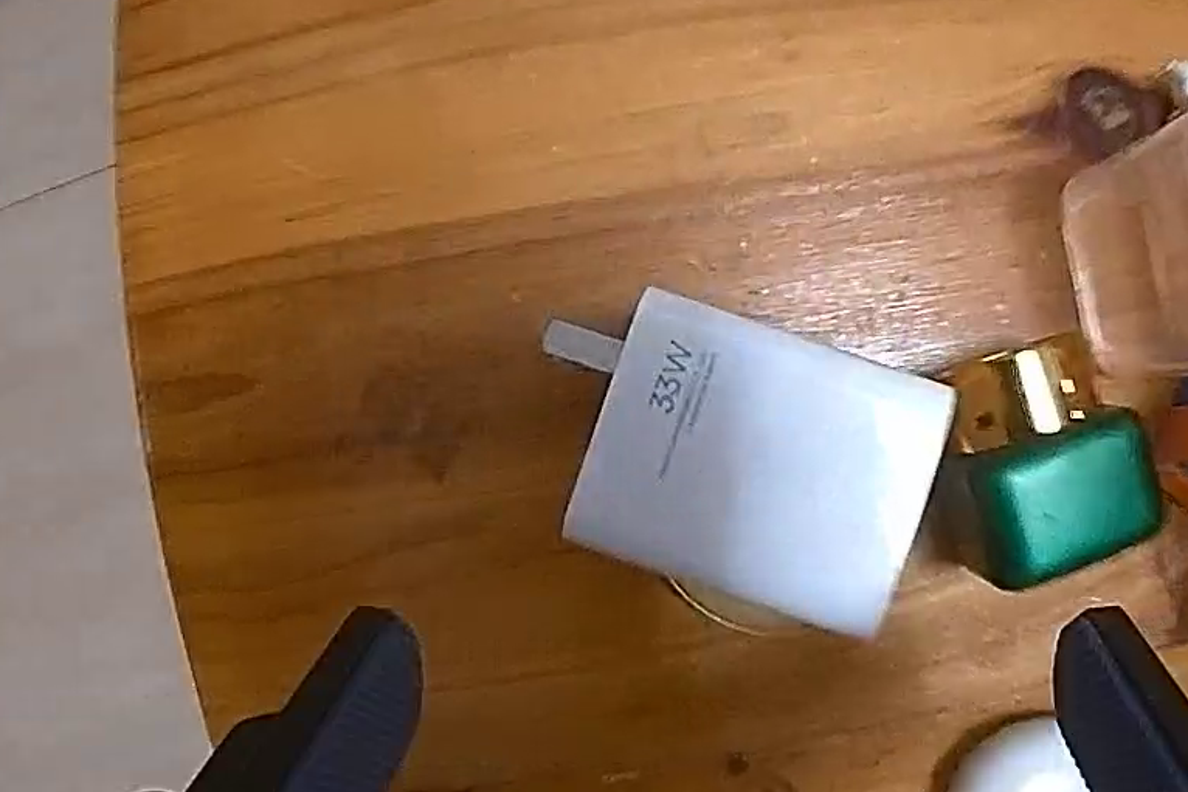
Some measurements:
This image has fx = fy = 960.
<question>Which way in the image would the white charger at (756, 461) need to slide to cover the gold cap at (1022, 391), right or left?</question>
<answer>right</answer>
<question>Of the two upright gridlines in a rule-of-thirds overlay, which one, right or left, is closer to the gold cap at (1022, 391)?</question>
<answer>right</answer>
